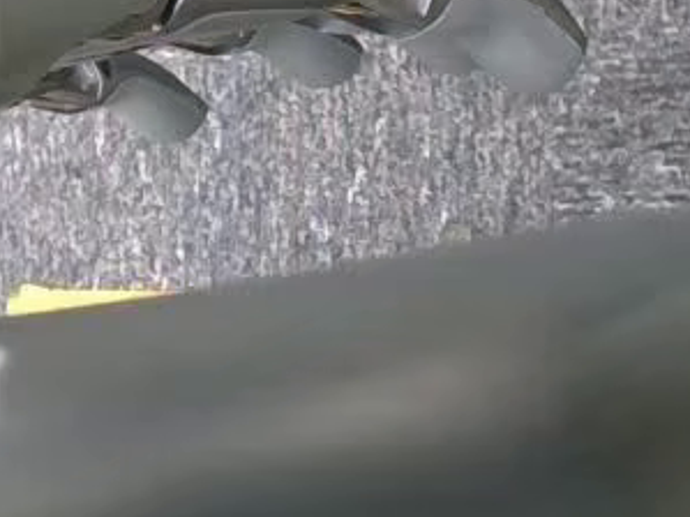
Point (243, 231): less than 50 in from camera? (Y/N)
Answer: Y
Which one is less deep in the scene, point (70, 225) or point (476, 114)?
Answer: point (476, 114)
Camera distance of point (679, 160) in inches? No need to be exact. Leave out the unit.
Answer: 25
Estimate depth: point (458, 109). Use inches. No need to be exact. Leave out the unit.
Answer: 27
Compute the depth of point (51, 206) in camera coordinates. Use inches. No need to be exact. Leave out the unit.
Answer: 32
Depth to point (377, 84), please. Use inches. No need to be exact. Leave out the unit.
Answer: 28
